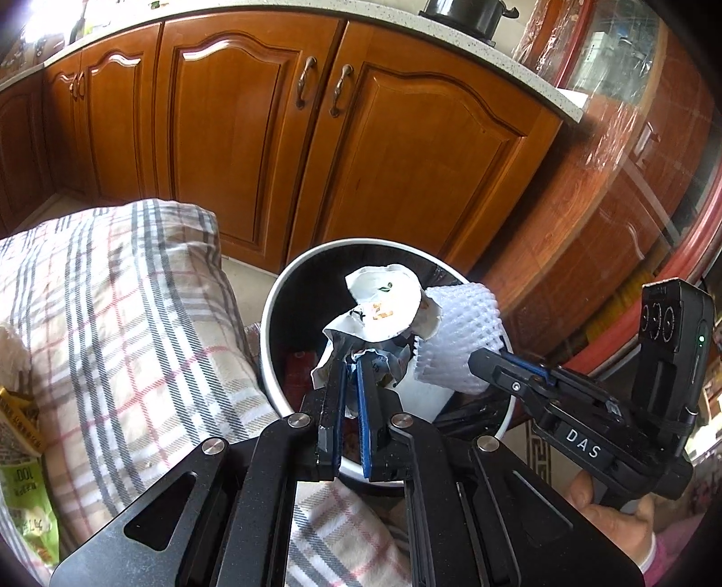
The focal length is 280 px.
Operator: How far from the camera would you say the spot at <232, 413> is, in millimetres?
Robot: 131
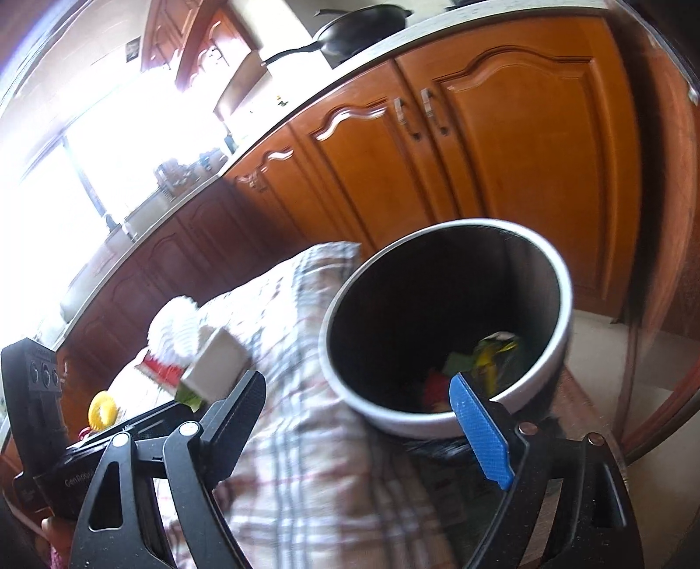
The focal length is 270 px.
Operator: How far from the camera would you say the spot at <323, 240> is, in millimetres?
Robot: 1181
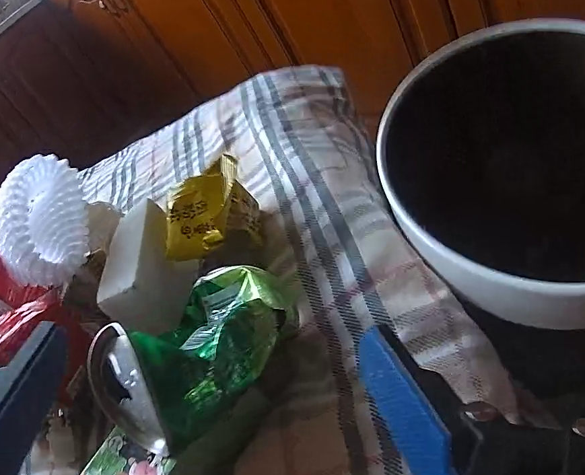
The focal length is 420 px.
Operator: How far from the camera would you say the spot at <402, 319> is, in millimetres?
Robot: 169
